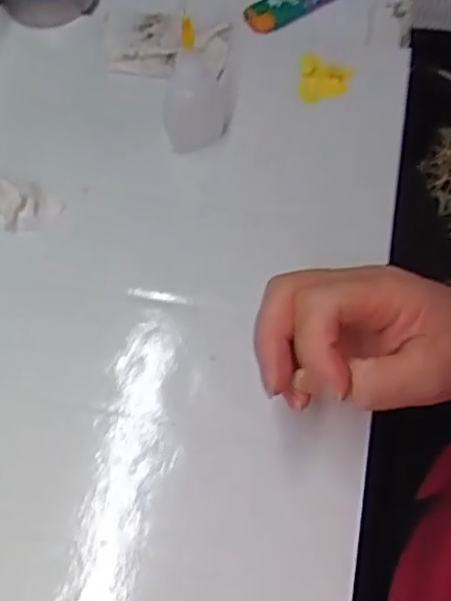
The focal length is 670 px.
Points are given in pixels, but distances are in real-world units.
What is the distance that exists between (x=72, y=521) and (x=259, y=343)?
0.13m

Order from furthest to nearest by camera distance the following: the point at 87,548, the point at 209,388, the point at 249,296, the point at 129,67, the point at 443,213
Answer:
the point at 443,213 → the point at 129,67 → the point at 249,296 → the point at 209,388 → the point at 87,548

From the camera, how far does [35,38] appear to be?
440 millimetres

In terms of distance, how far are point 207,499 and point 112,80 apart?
264 mm

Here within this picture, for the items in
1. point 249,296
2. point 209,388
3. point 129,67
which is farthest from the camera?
point 129,67

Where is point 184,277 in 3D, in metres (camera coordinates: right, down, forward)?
(-0.024, -0.013, 0.384)

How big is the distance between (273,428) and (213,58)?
0.24 metres

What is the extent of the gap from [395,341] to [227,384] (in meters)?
0.09

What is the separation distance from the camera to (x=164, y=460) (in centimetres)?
33.4

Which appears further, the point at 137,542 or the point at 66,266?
the point at 66,266

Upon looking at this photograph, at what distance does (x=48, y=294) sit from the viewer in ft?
1.25

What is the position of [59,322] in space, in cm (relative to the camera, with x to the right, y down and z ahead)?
(-9.4, 1.3, 37.5)

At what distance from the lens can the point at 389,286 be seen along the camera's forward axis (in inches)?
11.46

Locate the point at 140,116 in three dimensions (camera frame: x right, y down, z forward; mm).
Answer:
(-53, -113, 418)

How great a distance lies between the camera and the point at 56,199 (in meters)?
0.39

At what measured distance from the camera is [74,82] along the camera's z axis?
431 mm

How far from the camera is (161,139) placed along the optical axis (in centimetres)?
41.0

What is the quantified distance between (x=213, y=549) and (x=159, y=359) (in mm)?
100

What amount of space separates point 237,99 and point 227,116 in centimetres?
1.3

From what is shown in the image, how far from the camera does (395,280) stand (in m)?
0.30

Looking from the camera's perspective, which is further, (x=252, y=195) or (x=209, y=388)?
(x=252, y=195)

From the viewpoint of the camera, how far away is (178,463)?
33.3cm

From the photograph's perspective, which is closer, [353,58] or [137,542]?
[137,542]
